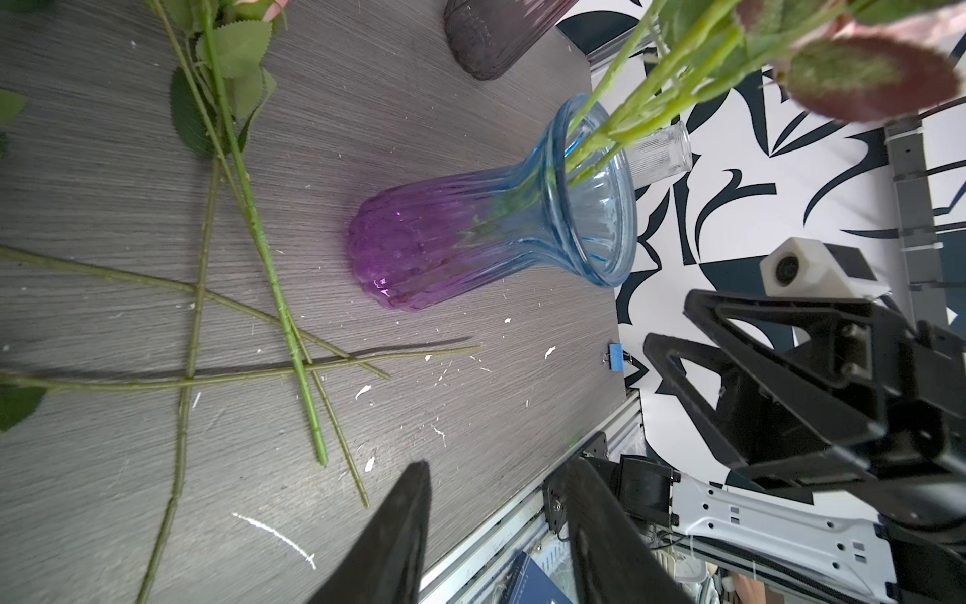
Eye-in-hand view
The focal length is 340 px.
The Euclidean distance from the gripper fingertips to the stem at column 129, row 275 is 24 cm.
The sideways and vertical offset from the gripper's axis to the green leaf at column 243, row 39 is 17 cm left and 13 cm up.
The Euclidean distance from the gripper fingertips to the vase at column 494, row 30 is 44 cm.
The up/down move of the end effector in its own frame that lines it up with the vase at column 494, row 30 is 16 cm up.
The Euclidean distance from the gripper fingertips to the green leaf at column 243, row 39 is 30 cm.
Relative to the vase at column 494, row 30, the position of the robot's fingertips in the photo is lower.
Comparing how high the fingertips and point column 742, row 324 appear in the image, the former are lower.
